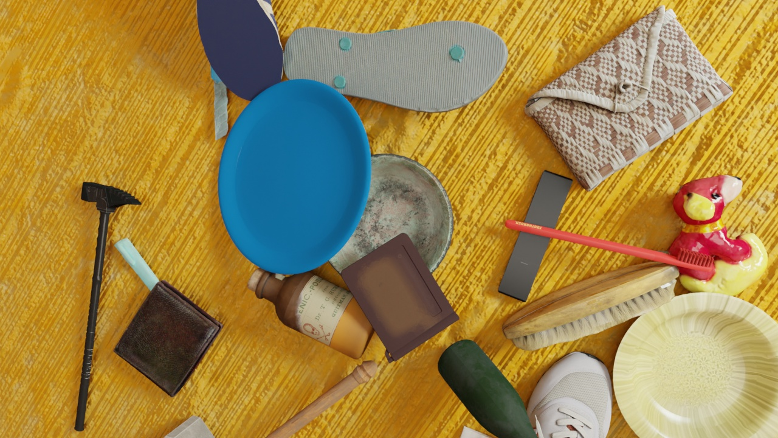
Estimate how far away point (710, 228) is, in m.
0.564
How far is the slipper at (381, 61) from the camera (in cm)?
64.8
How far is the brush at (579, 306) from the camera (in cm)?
61.2
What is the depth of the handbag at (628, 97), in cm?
60.7
